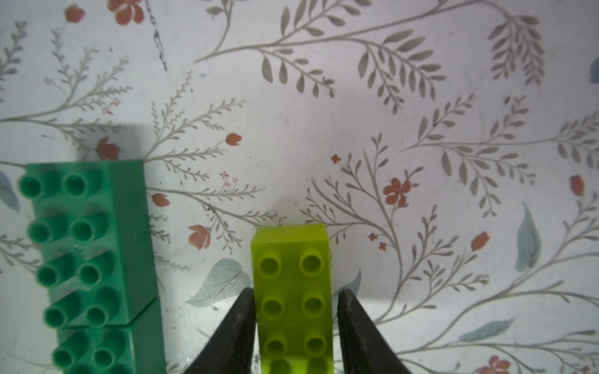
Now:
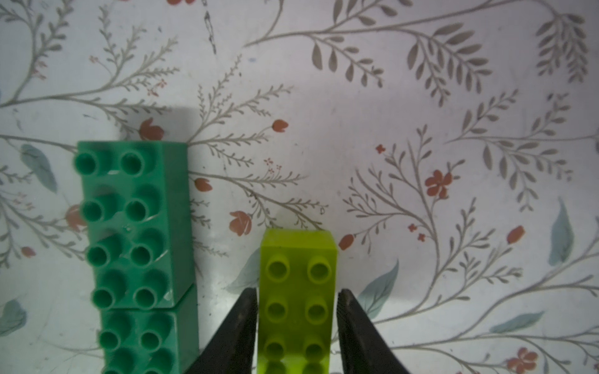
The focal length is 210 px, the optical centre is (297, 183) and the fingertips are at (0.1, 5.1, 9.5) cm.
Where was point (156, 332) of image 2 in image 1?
[109, 350]
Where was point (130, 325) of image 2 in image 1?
[87, 342]
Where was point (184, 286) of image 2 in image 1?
[143, 301]
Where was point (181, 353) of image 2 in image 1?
[142, 368]
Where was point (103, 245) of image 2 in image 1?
[52, 265]
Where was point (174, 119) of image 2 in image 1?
[129, 136]
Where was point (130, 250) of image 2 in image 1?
[79, 270]
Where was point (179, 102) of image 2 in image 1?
[133, 120]
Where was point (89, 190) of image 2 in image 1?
[39, 210]
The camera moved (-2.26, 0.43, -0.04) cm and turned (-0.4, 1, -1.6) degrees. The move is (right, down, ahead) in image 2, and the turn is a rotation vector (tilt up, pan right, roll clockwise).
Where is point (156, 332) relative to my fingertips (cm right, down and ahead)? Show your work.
Same point in image 1: (109, 350)
Lens distortion: small
With the camera's turn undone = (109, 350) rotated by (0.4, -1, 1.6) degrees = (99, 345)
Shift in x = 99 - 156 = -57 px
Pixels from centre = 99 - 297 = -198 px
Depth = (focal length * move right - pixels from centre * move ahead) / shift = (210 * (-2.26) - (-198) * (-0.04)) / (-57) = (-474.6 - 7.92) / (-57) = -482.52 / (-57) = 8.5 cm
Right of the camera ~ -5.7 cm
Down from the camera ~ 5.7 cm
Offset = (right, down, depth) - fingertips = (-5.7, 5.7, 8.5) - (0.1, 5.1, 9.5) = (-5.8, 0.6, -1.0) cm
Between the fingers? no
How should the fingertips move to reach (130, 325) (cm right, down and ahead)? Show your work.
Same point in image 1: (87, 342)
Lens distortion: small
With the camera's turn undone = (87, 342) rotated by (0.4, -1, 1.6) degrees = (76, 337)
Shift in x = 76 - 130 = -54 px
Pixels from centre = 76 - 297 = -221 px
Depth = (focal length * move right - pixels from centre * move ahead) / shift = (210 * (-2.26) - (-221) * (-0.04)) / (-54) = (-474.6 - 8.84) / (-54) = -483.44 / (-54) = 9.0 cm
Right of the camera ~ -7.1 cm
Down from the camera ~ 5.7 cm
Offset = (right, down, depth) - fingertips = (-7.1, 5.7, 9.0) - (0.1, 5.1, 9.5) = (-7.2, 0.6, -0.5) cm
Between the fingers? no
